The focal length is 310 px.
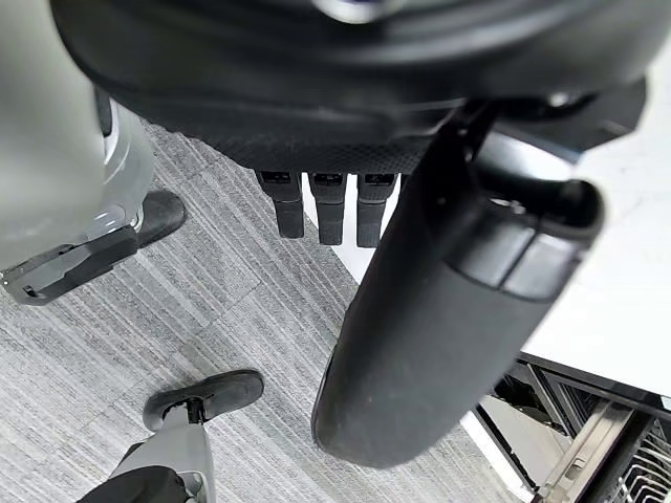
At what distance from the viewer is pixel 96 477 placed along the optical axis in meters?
0.50

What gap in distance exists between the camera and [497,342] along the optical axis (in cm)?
4.7

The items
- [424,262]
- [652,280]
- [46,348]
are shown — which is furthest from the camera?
[46,348]

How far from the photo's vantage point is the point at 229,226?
0.56 metres

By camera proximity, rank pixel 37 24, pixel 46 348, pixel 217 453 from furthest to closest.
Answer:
pixel 217 453 > pixel 46 348 > pixel 37 24

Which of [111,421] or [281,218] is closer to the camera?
[281,218]

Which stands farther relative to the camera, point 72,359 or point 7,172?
point 72,359

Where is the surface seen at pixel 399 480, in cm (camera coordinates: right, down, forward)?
(11.2, 48.9, 71.5)

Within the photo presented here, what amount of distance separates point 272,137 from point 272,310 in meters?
0.55

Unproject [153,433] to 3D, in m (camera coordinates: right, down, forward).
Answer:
(-0.337, 0.283, 0.529)

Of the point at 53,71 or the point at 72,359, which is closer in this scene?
the point at 53,71

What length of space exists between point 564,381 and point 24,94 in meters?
0.46

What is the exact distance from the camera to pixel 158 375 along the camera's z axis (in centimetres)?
52.7

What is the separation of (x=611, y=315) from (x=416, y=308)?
10.24 inches

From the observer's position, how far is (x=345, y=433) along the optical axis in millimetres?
63

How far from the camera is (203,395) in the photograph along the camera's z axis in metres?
0.54

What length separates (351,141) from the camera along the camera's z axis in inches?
2.41

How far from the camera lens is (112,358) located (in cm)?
50.2

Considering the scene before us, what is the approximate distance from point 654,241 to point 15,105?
31.0 centimetres

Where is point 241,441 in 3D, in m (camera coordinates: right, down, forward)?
(-0.204, 0.326, 0.581)

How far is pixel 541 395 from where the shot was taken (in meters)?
0.38

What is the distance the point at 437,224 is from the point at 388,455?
50mm

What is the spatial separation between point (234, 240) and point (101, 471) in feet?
1.43
